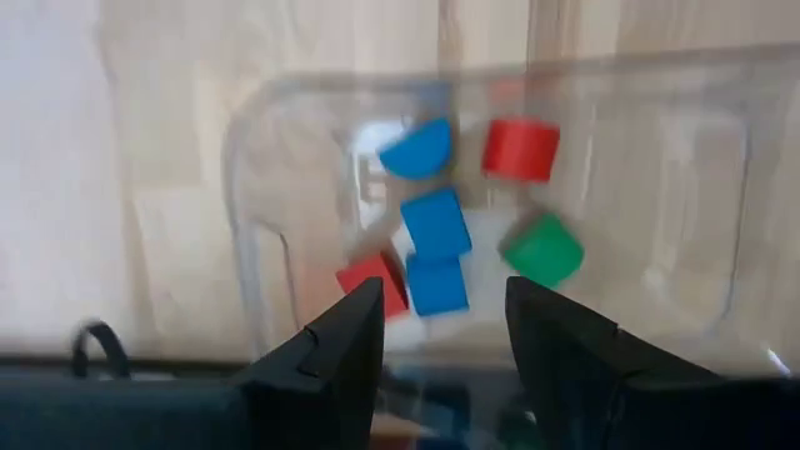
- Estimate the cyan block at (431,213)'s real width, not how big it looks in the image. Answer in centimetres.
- About 2.9 centimetres.
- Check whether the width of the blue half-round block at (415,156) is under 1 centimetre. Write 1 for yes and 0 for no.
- 0
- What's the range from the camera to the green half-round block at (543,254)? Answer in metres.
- The camera is 0.217 metres from the green half-round block at (543,254).
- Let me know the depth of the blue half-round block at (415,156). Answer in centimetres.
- The blue half-round block at (415,156) sits about 19.9 centimetres away.
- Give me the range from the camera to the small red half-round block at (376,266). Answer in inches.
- That's 8.6 inches.
